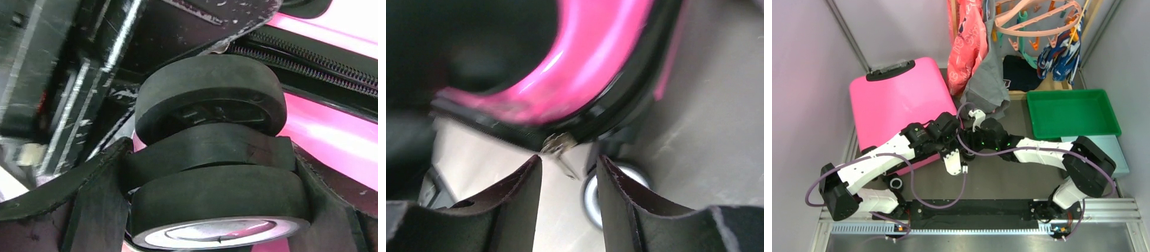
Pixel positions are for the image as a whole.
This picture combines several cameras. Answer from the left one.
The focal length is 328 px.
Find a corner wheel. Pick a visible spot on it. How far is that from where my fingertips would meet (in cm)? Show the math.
Where the fingertips would meet: at (200, 144), depth: about 14.9 cm
Corner wheel: at (208, 104), depth: about 12.0 cm
Forward = object depth - fingertip depth = 12.0 - 14.9 = -2.9 cm
Right of the fingertips: about 0.3 cm
Down from the fingertips: about -1.9 cm
Distance = sqrt(forward^2 + right^2 + down^2) = sqrt((-2.9)^2 + 0.3^2 + (-1.9)^2) = 3.5 cm
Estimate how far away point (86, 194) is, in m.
0.089
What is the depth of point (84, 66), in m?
0.116
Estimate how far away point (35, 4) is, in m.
0.104
